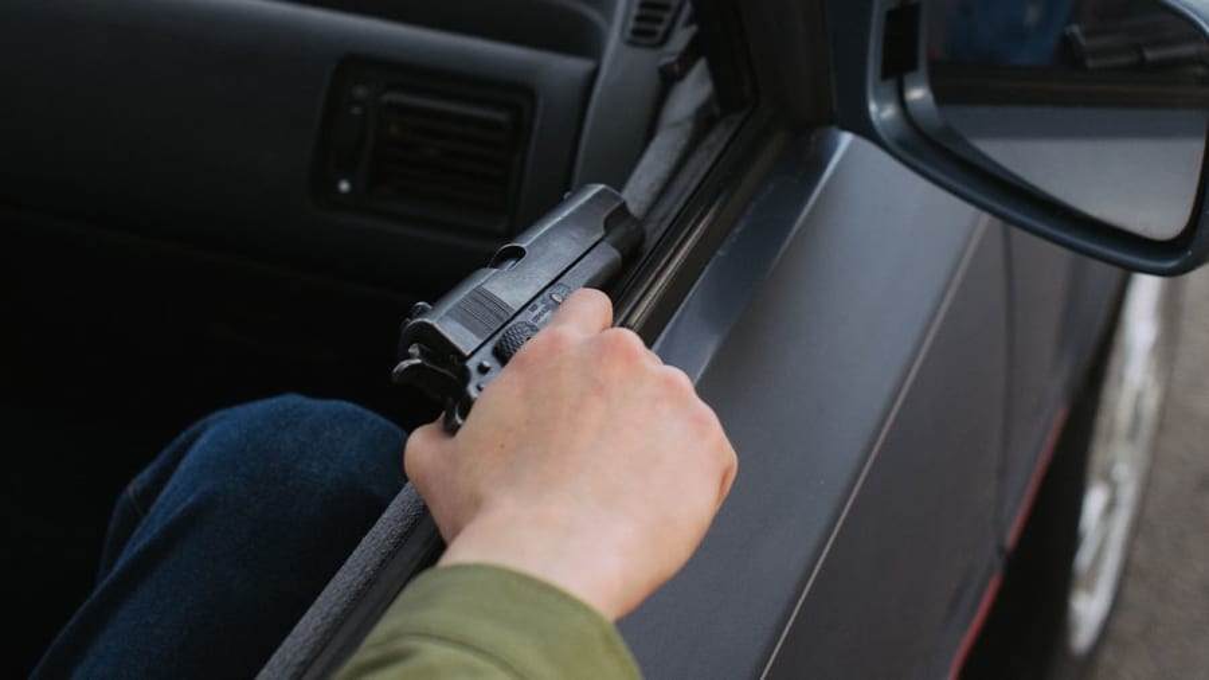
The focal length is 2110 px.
Q1. Report the depth value at the black pistol. In feet, please. Roughly is fine. Answer in a sentence.
A1. Its depth is about 3 ft.

Q2. Work out how far pixel (903, 43) is from the camera's viewpoint. In feet, please. Roughly is fine. Tell me briefly.
A2. Estimated at 4 ft.

Q3. So how far away from us is the air vent located at (446, 159) in this picture (feet)? Roughly is fine. Answer in a sentence.
A3. I'd estimate 5 ft.

Q4. Would you say pixel (884, 418) or pixel (391, 121) is farther from the camera? Answer in a sentence.
A4. It's pixel (391, 121).

Q5. I'd like the distance from the camera to pixel (435, 206). In feet, please. Roughly is fine. Answer in a sentence.
A5. Its depth is about 5 ft.

Q6. Give the 3D distance separating the black pistol located at (513, 297) and pixel (903, 43). In feet, please. Roughly is fine. Tell me briefly.
A6. Straight line: 1 ft.

